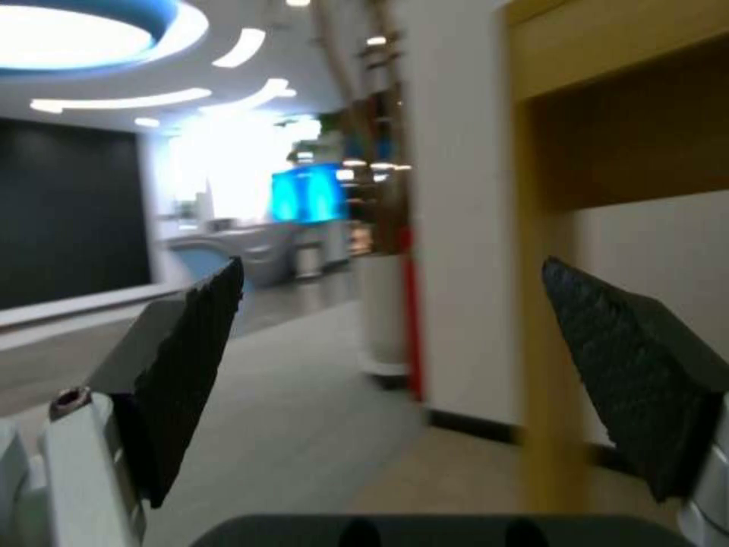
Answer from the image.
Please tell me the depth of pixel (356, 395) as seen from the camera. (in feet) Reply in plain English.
Approximately 5.6 ft.
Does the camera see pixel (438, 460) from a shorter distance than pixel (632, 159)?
Nope.
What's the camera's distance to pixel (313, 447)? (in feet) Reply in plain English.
4.3 ft from the camera.
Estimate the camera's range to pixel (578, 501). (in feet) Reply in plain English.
Depth: 2.3 ft.
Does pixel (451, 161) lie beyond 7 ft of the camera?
Nope.
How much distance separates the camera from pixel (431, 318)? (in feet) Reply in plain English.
4.5 ft.
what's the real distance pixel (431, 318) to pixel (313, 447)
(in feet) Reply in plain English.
It's about 1.8 ft.
